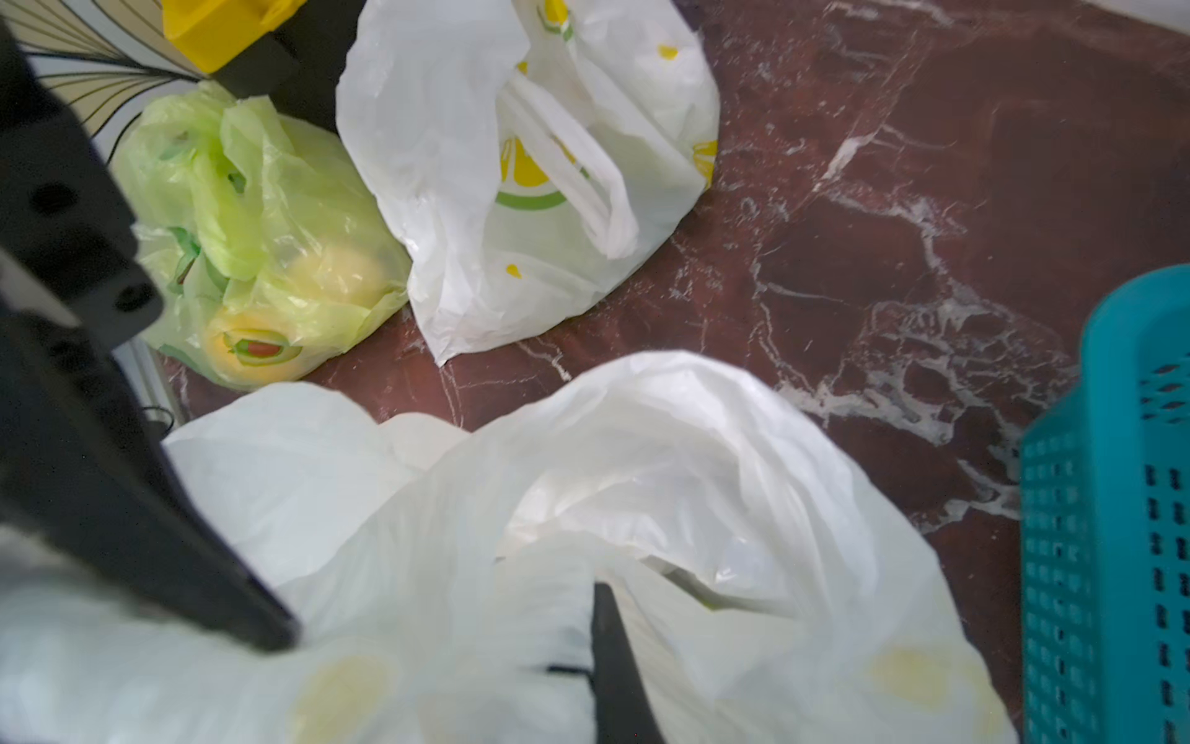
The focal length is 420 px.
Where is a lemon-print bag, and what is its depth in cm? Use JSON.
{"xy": [530, 117], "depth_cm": 20.7}
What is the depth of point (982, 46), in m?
0.283
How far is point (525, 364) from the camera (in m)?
0.324
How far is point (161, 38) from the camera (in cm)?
41.2
